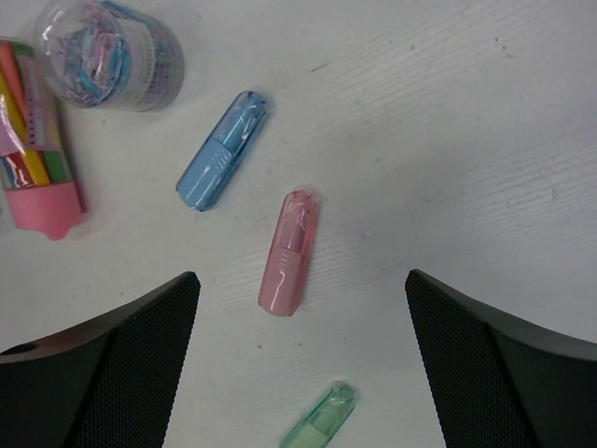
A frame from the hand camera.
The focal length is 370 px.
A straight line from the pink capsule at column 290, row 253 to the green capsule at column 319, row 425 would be 13.0 centimetres long.
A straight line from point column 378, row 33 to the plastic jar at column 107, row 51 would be 14.5 centimetres long.
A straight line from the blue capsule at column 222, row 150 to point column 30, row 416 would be 18.3 centimetres long.
